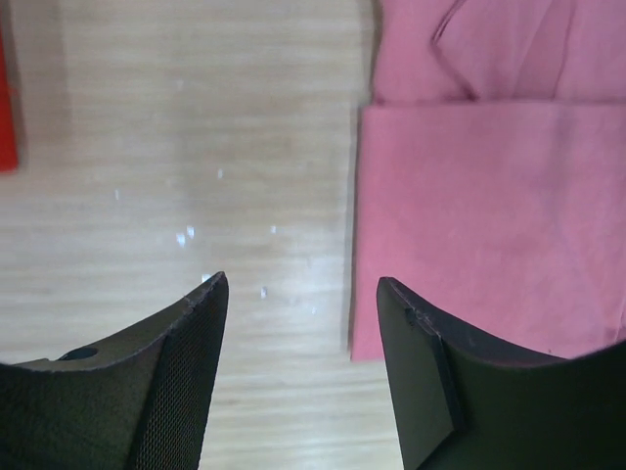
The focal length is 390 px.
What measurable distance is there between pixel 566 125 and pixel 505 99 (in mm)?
58

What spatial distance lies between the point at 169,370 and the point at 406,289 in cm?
7.8

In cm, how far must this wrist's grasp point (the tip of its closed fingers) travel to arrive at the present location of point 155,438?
8.1

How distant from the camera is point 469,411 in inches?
2.71

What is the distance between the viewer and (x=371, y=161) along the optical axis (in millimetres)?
304

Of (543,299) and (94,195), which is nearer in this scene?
(94,195)

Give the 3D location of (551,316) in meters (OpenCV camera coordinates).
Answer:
(0.214, 0.072, 0.343)

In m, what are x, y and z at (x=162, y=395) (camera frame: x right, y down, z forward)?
(-0.032, 0.033, 0.081)

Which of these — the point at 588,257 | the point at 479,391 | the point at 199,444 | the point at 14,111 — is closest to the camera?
the point at 479,391

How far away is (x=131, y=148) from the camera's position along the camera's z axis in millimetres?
290

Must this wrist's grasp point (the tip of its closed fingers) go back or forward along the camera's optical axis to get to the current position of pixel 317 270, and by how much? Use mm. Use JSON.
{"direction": "forward", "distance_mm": 169}

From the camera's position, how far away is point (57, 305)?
0.307 meters

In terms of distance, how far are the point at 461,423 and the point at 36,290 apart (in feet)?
1.118

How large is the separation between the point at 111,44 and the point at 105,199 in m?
0.113

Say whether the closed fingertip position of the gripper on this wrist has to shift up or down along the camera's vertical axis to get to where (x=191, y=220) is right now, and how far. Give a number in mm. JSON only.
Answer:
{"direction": "up", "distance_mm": 31}

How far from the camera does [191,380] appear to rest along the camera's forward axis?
0.101m

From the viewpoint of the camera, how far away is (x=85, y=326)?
0.312 meters

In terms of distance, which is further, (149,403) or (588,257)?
(588,257)

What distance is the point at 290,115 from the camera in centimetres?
29.4

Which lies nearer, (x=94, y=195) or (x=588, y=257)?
(x=94, y=195)

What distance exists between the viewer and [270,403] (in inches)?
13.30

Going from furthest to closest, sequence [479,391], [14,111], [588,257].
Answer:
[588,257] → [14,111] → [479,391]

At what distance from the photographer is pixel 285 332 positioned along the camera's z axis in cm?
32.6

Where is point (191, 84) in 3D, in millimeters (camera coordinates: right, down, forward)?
(-92, -114, 285)

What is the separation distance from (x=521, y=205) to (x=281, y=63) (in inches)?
8.96

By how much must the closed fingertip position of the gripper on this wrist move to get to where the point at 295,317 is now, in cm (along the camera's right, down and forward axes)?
(-1.2, 5.0, 17.5)

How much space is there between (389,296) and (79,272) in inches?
10.85
